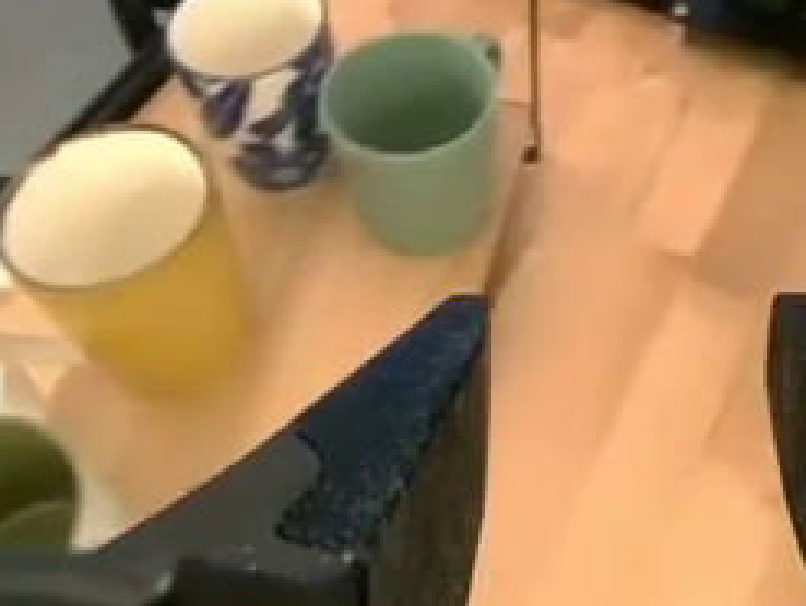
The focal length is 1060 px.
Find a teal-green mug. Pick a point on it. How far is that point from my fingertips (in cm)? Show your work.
Where the fingertips would meet: at (625, 334), depth ≈ 11.0 cm
Teal-green mug: at (411, 86), depth ≈ 56.8 cm
Forward = object depth - fingertip depth = 56.8 - 11.0 = 45.8 cm
Right of the fingertips ≈ -7.2 cm
Down from the fingertips ≈ -5.2 cm
Total distance = √(forward² + right² + down²) = √(45.8² + (-7.2)² + (-5.2)²) = 46.7 cm
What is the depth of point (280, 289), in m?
0.573
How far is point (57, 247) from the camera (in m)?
0.456
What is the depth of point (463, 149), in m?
0.523
